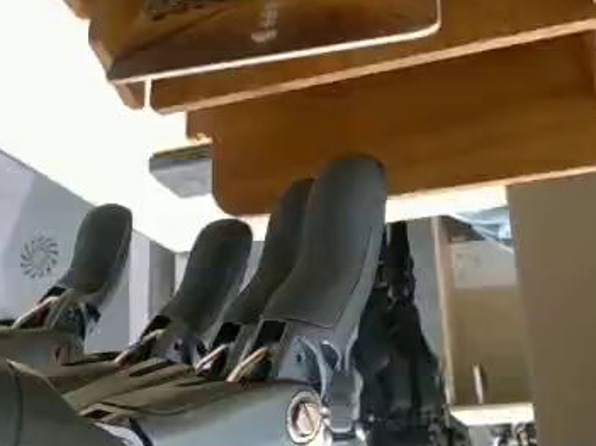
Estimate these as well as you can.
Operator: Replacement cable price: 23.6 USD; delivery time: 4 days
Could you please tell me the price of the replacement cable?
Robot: The replacement cable costs 23.6 USD.
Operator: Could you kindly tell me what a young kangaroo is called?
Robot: A joey
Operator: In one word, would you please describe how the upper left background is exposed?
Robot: Overexposed
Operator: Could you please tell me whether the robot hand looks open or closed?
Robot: Open, with fingers extended
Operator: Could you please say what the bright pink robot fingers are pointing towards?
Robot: The fingers are dark grey, not pink
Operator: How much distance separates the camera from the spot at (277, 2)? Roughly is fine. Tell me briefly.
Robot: 12 cm.
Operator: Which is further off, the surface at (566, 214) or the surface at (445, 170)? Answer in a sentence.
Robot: The surface at (566, 214) is farther.
